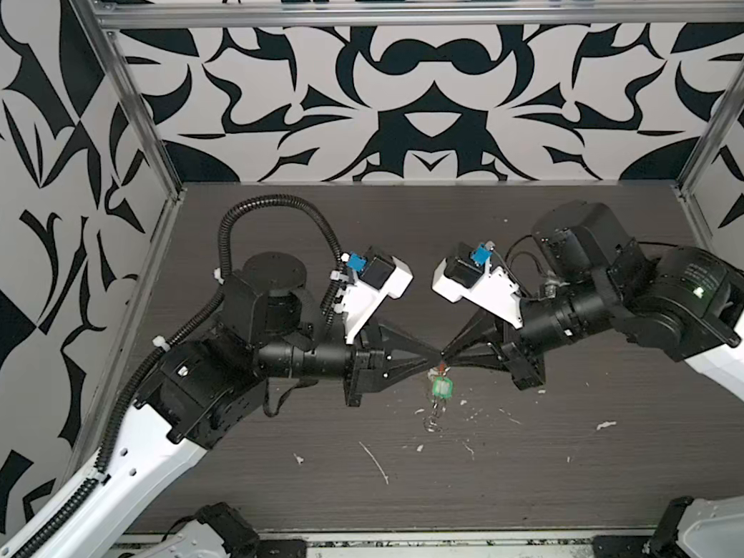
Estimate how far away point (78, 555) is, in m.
0.399
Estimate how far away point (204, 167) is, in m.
1.233
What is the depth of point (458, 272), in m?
0.497
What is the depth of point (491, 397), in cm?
91.9
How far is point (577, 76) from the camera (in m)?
1.075
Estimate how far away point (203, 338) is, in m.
0.507
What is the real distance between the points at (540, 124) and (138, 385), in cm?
95.7
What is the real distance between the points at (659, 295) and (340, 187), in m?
0.907
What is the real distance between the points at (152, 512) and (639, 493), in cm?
67.4
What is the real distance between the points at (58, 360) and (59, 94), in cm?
43.5
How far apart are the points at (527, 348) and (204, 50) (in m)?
0.840
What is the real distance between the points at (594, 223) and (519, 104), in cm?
72.0
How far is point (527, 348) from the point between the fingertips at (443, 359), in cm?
10.1
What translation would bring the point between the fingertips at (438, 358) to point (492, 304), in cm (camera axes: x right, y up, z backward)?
4.8, 6.5, 6.7
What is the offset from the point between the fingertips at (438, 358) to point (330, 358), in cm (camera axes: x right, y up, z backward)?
-10.8, 1.1, 5.4
